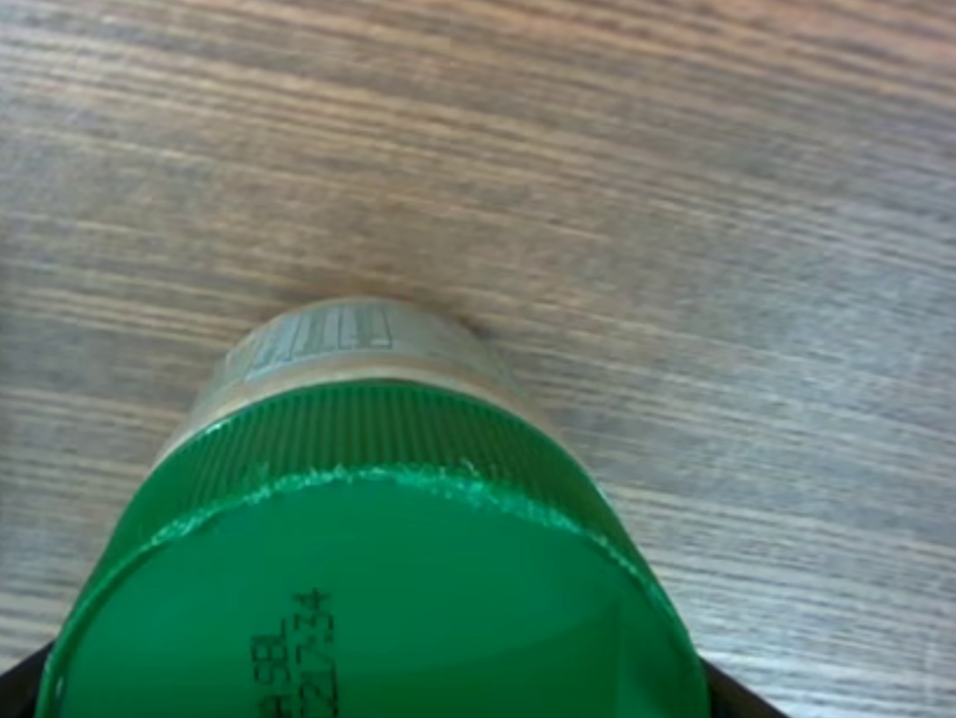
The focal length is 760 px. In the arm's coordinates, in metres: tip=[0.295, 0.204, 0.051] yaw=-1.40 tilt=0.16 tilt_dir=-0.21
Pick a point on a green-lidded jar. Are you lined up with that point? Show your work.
Green-lidded jar: at (371, 639)
Where the gripper would land: (366, 672)
Gap right in the image ≈ -0.001 m
Gap up in the image ≈ 0.019 m
Image right, in the arm's axes = (cos(yaw), sin(yaw)) = (cos(-1.40), sin(-1.40)) = (0.170, -0.985)
Image up, in the arm's axes = (-sin(yaw), cos(yaw)) = (0.985, 0.170)
Move = gap right × image right + gap up × image up = -0.001 × (0.170, -0.985) + 0.019 × (0.985, 0.170) = (0.019, 0.004) m
New position = tip + move = (0.295, 0.204) + (0.019, 0.004) = (0.314, 0.208) m
Length of the move = √(0.019² + 0.004²) = 0.019 m
Lined up (within 0.02 m)? 0.019 < 0.02, so yes
